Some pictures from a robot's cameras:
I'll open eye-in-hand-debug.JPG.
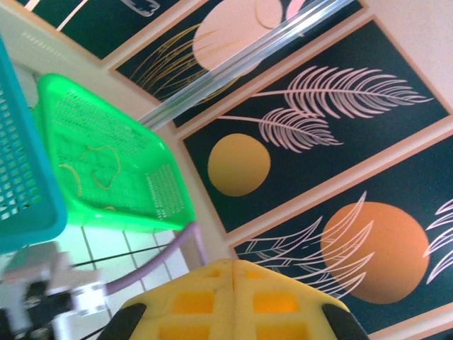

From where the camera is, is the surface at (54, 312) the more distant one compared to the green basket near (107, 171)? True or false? false
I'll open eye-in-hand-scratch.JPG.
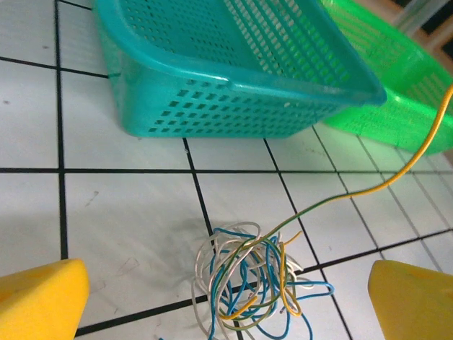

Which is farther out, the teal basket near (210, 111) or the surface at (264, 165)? the surface at (264, 165)
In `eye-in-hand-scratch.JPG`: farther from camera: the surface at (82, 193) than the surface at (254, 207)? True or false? false
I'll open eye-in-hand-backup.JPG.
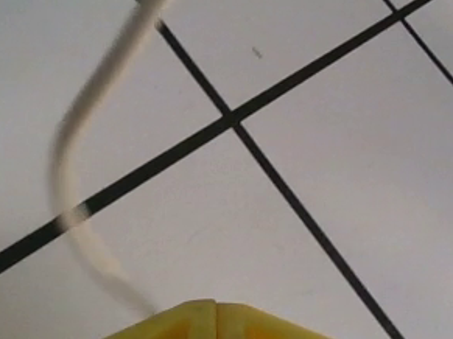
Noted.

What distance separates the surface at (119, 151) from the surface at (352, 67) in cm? 9.4 centimeters
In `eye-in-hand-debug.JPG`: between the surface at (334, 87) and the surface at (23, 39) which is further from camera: the surface at (334, 87)
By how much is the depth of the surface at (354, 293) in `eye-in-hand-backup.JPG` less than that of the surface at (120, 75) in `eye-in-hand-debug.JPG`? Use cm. 50.0 centimeters
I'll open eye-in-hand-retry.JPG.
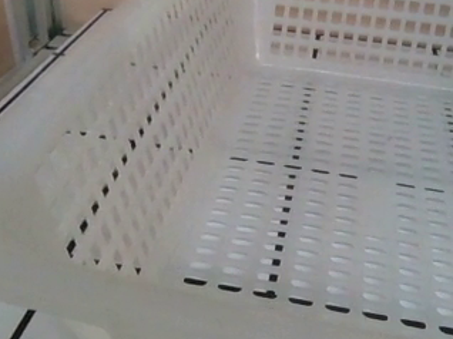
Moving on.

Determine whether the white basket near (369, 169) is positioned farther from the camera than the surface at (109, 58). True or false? true
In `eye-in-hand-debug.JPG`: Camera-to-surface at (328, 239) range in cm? 68.6 centimeters
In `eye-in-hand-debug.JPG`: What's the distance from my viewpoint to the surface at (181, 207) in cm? 67.7 centimeters
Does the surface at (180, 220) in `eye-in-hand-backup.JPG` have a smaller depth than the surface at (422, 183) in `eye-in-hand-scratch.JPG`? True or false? true
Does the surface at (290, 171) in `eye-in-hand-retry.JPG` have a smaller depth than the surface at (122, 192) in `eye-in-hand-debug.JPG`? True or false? true
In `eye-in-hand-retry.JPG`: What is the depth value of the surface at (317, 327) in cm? 11.9 centimeters
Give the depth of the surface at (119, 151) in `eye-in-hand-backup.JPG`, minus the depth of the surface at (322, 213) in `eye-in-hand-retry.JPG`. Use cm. -14.3 centimeters
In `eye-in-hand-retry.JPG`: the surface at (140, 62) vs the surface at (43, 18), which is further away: the surface at (43, 18)
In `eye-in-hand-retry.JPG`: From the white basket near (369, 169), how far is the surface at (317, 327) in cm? 21.9 centimeters
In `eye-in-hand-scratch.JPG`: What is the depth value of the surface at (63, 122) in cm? 21.0 centimeters
